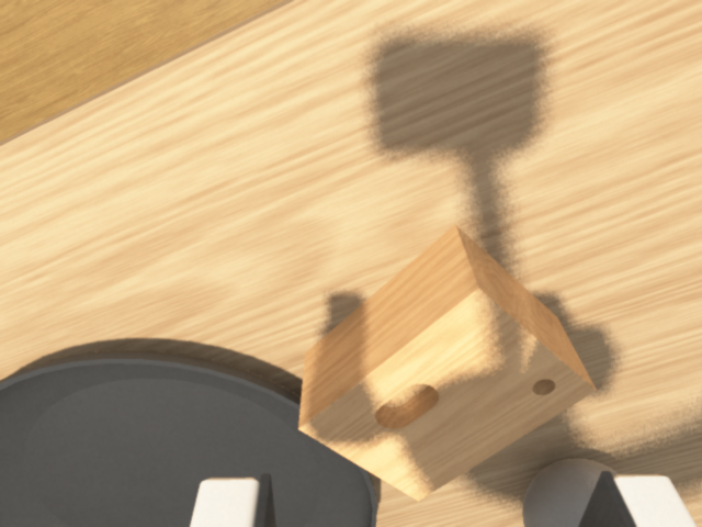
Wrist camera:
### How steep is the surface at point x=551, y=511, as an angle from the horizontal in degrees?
77

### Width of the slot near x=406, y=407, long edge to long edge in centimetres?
1.8

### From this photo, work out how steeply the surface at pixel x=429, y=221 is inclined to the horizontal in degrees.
0

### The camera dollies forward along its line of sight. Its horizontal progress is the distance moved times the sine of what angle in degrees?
32

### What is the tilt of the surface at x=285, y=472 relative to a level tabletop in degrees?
0

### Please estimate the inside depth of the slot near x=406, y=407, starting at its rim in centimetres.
1.3

